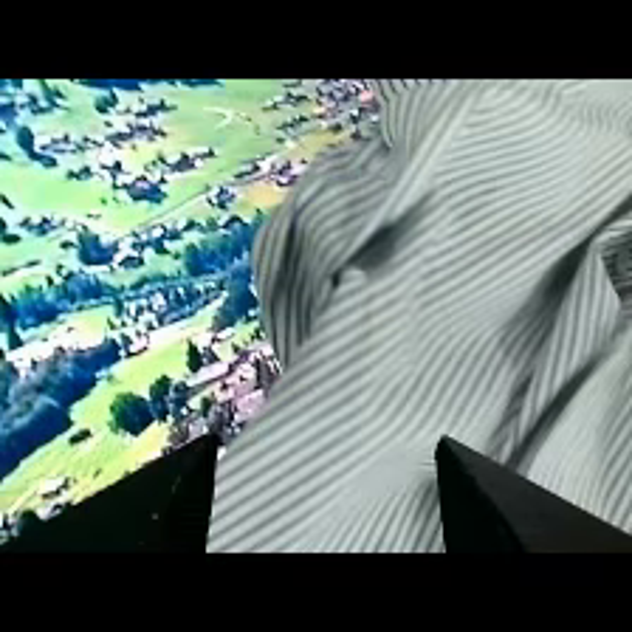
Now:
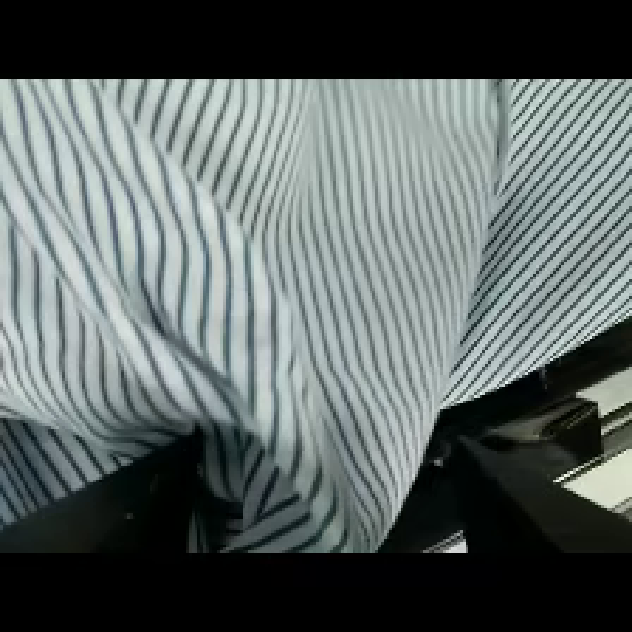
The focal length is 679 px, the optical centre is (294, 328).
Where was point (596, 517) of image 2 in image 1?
on the gripper
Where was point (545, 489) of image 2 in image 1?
on the gripper
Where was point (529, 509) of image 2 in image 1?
on the gripper
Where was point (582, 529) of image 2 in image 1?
on the gripper
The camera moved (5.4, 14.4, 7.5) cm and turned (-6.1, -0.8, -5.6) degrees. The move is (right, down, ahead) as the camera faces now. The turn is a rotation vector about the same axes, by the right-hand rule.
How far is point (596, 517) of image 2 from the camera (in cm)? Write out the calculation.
In image 1: it moves with the camera, so can't triangulate
Depth ≈ 11.0 cm
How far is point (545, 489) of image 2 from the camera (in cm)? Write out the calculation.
In image 1: it moves with the camera, so can't triangulate
Depth ≈ 10.7 cm
